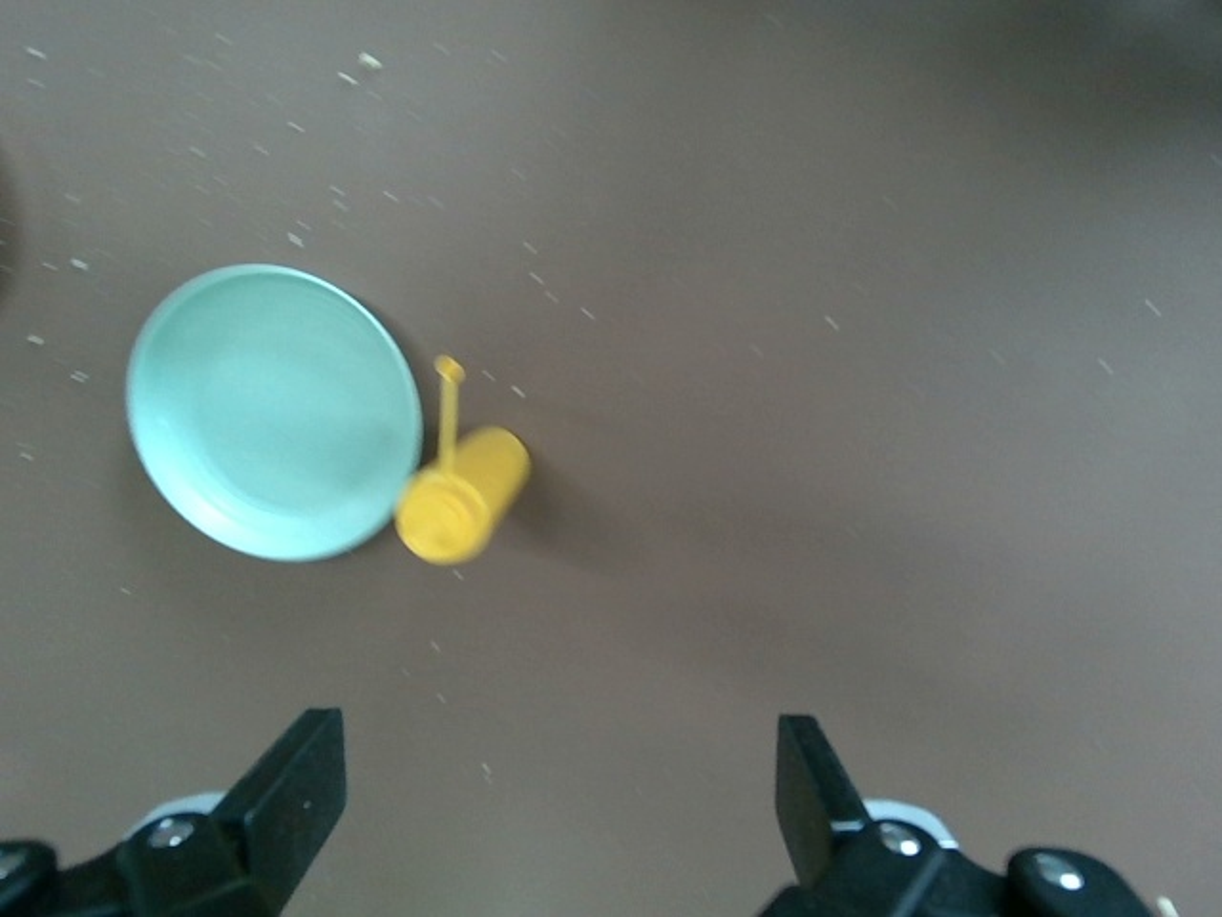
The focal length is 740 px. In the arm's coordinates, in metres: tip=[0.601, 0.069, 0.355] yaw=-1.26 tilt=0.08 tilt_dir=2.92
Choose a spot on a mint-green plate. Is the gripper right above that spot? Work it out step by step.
Mint-green plate: pixel (273, 400)
Going straight down, the gripper lands at: (616, 453)
Gap right in the image ≈ -0.238 m
Gap up in the image ≈ 0.039 m
Image right, in the arm's axes = (cos(yaw), sin(yaw)) = (cos(-1.26), sin(-1.26)) = (0.306, -0.952)
Image up, in the arm's axes = (-sin(yaw), cos(yaw)) = (0.952, 0.306)
Move = gap right * image right + gap up * image up = -0.238 * (0.306, -0.952) + 0.039 * (0.952, 0.306) = (-0.036, 0.239) m
Target = tip + move = (0.601, 0.069) + (-0.036, 0.239) = (0.565, 0.308) m
Length of the move = sqrt((-0.036)^2 + 0.239^2) = 0.242 m
Lined up (within 0.02 m)? 0.242 >= 0.02, so no
